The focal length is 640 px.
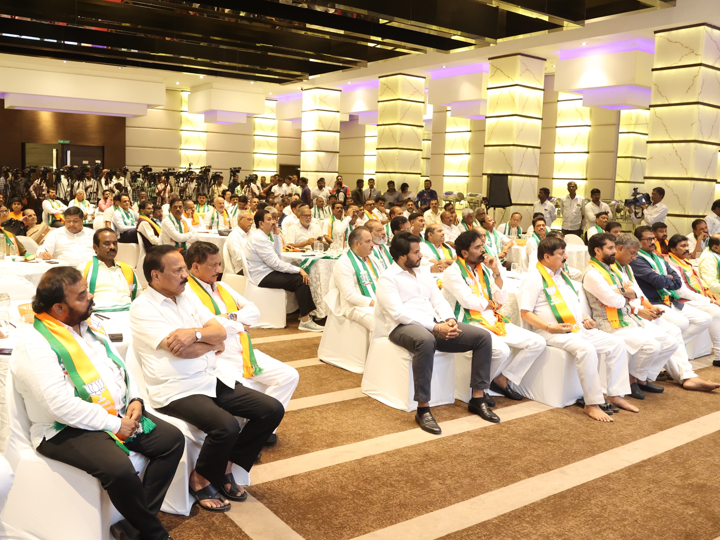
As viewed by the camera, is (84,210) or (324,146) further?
(324,146)

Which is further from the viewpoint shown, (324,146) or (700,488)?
(324,146)

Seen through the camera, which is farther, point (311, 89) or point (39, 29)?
point (311, 89)

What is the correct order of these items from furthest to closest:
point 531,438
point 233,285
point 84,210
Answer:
point 84,210 → point 233,285 → point 531,438

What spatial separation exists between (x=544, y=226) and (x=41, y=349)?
19.7 feet

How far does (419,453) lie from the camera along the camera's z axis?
371 cm

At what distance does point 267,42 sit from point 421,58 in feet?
11.8

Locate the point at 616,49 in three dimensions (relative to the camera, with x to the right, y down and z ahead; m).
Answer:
(4.66, -4.03, 12.03)

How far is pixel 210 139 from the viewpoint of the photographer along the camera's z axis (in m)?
20.1

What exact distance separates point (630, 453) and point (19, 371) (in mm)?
3321

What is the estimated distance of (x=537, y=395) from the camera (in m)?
4.76

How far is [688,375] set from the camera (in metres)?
5.29

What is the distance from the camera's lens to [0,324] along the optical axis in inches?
121

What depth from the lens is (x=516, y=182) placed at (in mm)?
13041

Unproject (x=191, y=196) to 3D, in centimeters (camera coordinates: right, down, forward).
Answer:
(-432, -189, 1621)

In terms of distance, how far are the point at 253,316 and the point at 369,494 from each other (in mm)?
1116

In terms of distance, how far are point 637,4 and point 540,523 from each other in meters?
9.49

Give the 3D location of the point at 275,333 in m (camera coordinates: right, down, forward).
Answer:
(-0.86, 0.64, 6.44)

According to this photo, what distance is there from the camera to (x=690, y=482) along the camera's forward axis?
3.54 m

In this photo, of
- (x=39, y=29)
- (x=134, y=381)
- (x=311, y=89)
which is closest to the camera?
(x=134, y=381)

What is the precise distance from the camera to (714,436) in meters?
4.23

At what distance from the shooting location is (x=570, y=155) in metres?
15.5

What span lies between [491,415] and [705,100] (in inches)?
324
